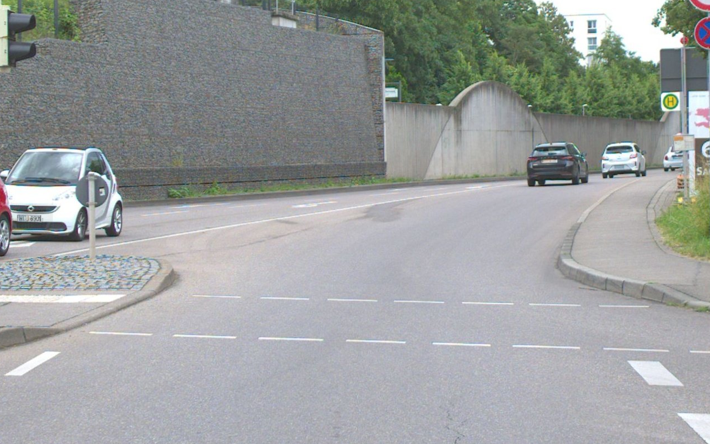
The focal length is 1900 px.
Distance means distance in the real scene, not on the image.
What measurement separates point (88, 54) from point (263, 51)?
13.7 m

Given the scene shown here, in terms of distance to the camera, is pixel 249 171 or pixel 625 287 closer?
pixel 625 287

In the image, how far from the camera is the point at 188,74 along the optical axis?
5733 cm

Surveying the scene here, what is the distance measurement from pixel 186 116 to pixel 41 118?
32.1 ft

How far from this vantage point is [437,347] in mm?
15047

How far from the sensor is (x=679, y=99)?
134ft

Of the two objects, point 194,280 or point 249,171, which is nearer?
point 194,280

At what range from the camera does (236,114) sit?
60.7 metres

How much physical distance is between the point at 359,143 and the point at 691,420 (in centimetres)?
6081

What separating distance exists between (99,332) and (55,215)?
49.7ft

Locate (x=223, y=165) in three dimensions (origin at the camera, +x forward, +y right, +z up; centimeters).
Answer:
(5847, -404, 174)

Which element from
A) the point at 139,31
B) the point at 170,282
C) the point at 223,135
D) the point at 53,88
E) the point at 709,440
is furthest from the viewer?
the point at 223,135

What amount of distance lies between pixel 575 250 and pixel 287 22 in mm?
39120

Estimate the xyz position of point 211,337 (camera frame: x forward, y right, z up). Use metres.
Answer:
(15.27, -1.15, -0.92)

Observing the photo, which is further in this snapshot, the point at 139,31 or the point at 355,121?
the point at 355,121

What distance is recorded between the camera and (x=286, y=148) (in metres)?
64.6

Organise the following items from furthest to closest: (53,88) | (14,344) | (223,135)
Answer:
(223,135) → (53,88) → (14,344)

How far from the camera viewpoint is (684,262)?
22.7 m

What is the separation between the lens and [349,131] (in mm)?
70943

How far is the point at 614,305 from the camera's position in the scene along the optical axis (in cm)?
1909

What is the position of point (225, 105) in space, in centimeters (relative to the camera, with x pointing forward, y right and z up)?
(5988, -406, 365)

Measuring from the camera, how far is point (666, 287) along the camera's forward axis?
2016cm

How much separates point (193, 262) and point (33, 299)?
249 inches
